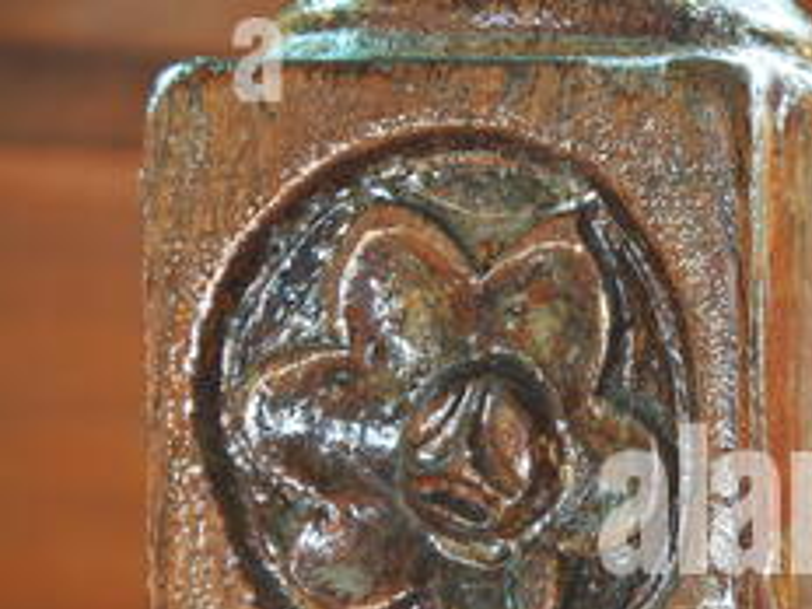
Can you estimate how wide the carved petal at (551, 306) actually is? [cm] 1.7 cm
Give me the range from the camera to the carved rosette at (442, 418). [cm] 46.3 cm
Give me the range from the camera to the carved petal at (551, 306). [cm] 46.2 cm
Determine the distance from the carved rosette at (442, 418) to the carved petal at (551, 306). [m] 0.020 m
